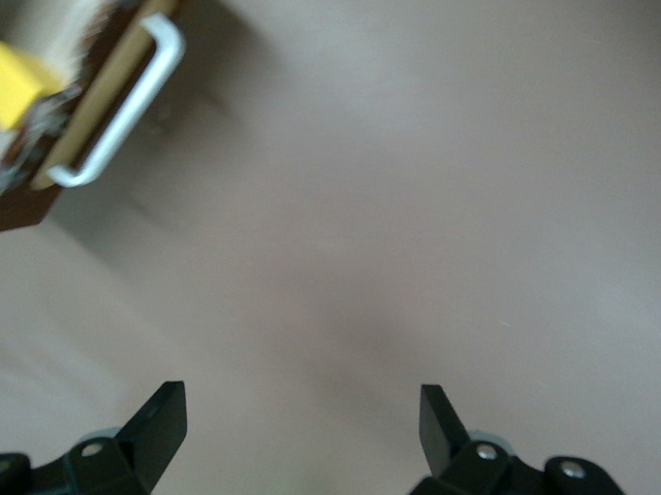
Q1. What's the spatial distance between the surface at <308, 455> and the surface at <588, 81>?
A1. 58.7 centimetres

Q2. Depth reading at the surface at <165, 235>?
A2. 52.0 centimetres

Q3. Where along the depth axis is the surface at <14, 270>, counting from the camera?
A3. 55.1 centimetres

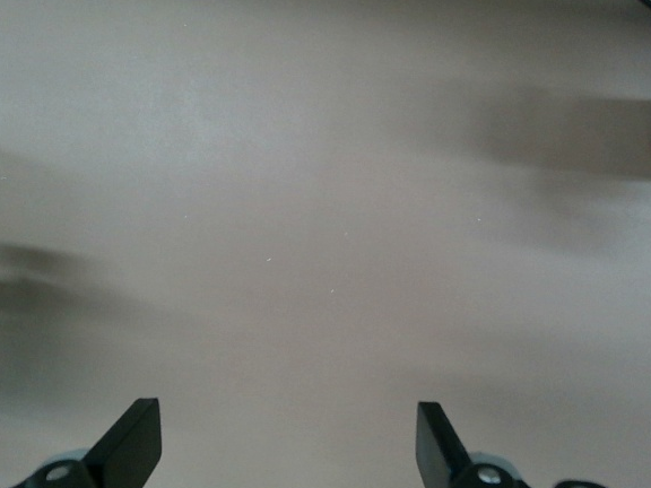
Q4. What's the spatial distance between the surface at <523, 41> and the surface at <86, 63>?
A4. 57.9 centimetres

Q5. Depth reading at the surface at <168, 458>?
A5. 64.2 centimetres

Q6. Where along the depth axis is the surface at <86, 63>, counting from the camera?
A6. 60.0 centimetres

